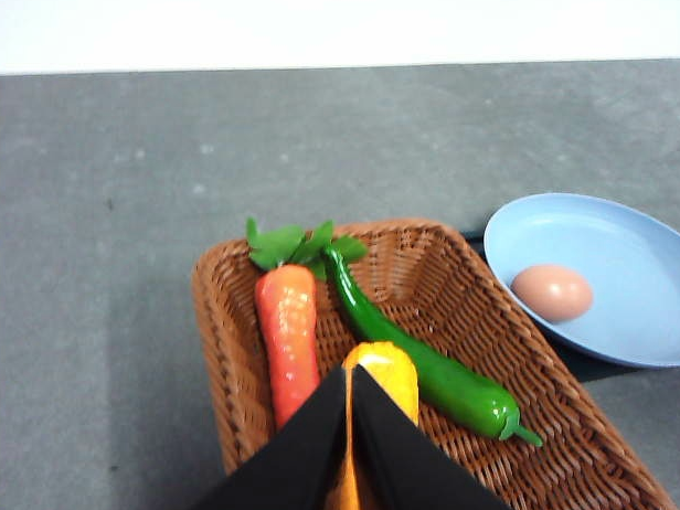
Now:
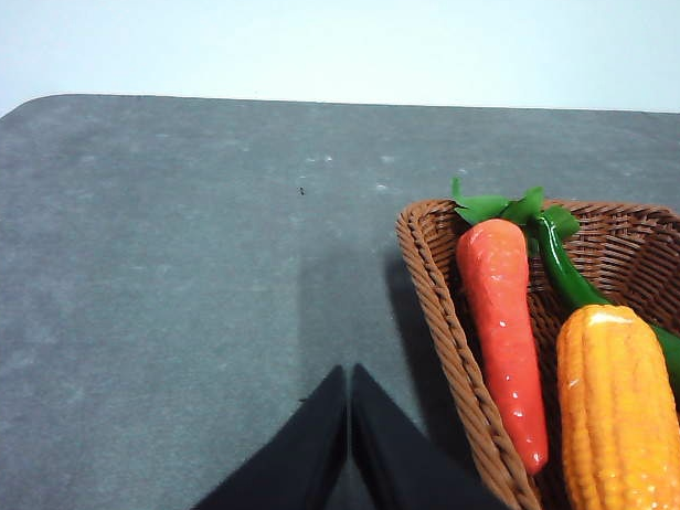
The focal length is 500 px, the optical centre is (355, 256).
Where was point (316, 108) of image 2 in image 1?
[126, 80]
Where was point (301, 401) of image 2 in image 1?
[113, 470]
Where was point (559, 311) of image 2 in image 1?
[352, 331]
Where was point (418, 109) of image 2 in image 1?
[242, 74]
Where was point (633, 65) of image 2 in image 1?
[447, 21]
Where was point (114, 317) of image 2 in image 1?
out of view
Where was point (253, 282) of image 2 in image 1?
[57, 336]
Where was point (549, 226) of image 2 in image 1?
[337, 260]
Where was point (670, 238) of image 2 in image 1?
[443, 251]
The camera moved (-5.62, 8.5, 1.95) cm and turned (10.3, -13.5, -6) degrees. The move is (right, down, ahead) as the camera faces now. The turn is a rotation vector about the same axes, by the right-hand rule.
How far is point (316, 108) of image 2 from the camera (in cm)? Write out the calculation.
Same point in image 1: (126, 80)
Lens distortion: small
With the camera's turn undone = (126, 80) rotated by (-10.3, 13.5, 6) degrees = (276, 170)
Disparity in y = 170 - 108 = 62 px
Pixels from centre = 170 - 256 = -86 px
Depth = (focal length * move down - pixels from centre * move ahead) / disparity = (500 * 8.5 - (-86) * 1.95) / 62 = (4250 - (-167.7)) / 62 = 4417.7 / 62 = 71.3 cm
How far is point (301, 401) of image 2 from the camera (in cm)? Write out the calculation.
Same point in image 1: (113, 470)
Lens distortion: small
With the camera's turn undone = (113, 470) rotated by (-10.3, 13.5, 6) degrees = (206, 539)
Disparity in y = 539 - 401 = 138 px
Pixels from centre = 539 - 256 = 283 px
Depth = (focal length * move down - pixels from centre * move ahead) / disparity = (500 * 8.5 - 283 * 1.95) / 138 = (4250 - 551.85) / 138 = 3698.15 / 138 = 26.8 cm
